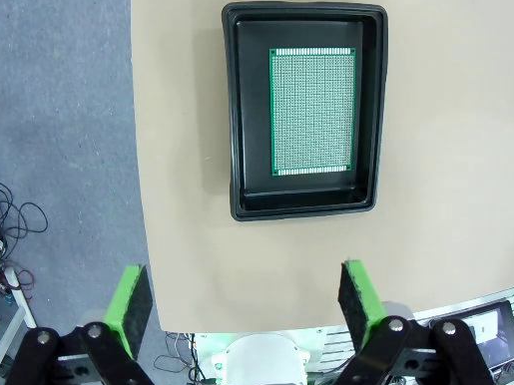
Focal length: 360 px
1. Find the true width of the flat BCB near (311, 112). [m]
Somewhere near 0.081 m.
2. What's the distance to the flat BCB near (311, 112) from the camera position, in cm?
32.5 cm.
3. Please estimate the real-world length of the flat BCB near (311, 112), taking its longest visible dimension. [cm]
Roughly 11.8 cm at its longest.
